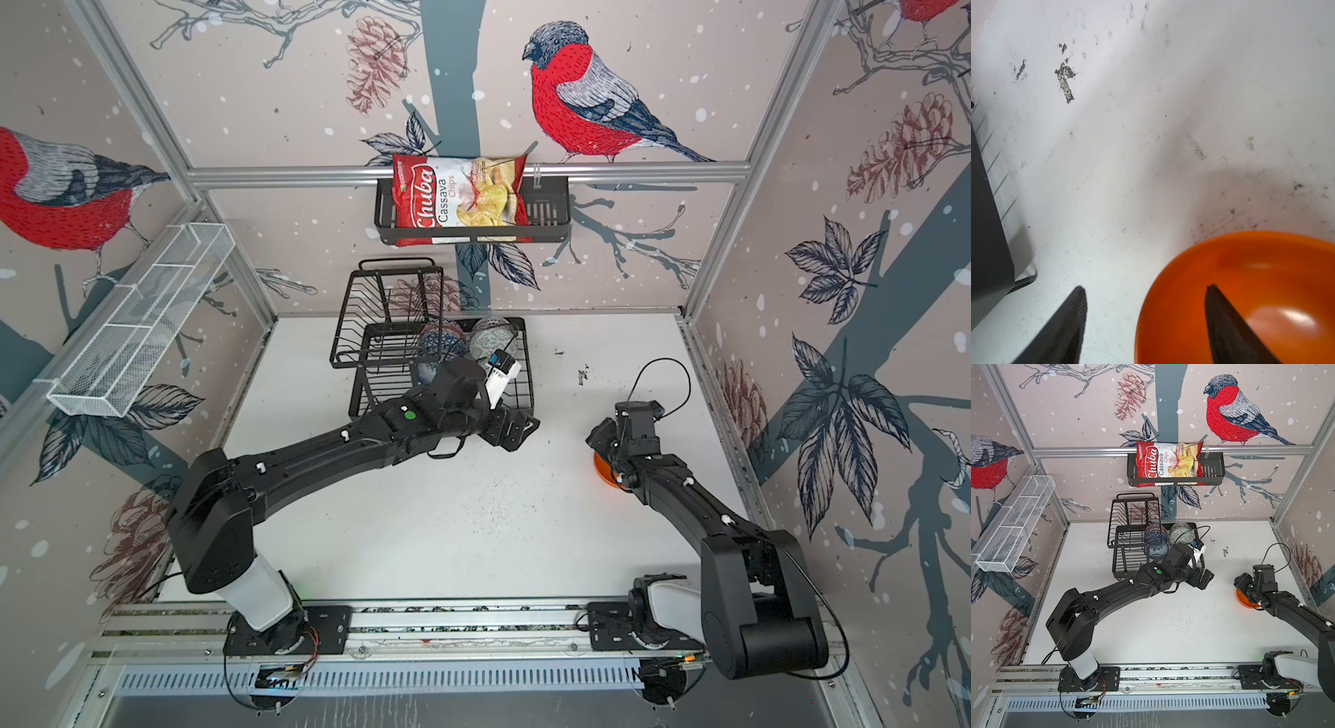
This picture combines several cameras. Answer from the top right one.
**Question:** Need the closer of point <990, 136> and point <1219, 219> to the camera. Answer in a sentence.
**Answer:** Pretty sure it's point <1219, 219>.

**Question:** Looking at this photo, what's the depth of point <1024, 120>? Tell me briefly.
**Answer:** Roughly 243 millimetres.

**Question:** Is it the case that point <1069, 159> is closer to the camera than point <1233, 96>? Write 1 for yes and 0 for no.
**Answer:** 0

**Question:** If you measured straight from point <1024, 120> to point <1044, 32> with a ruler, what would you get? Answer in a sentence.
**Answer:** It comes to 99 millimetres.

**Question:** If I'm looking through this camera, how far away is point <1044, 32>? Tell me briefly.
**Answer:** Roughly 233 millimetres from the viewpoint.

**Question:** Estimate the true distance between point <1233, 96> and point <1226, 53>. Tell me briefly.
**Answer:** approx 29 millimetres

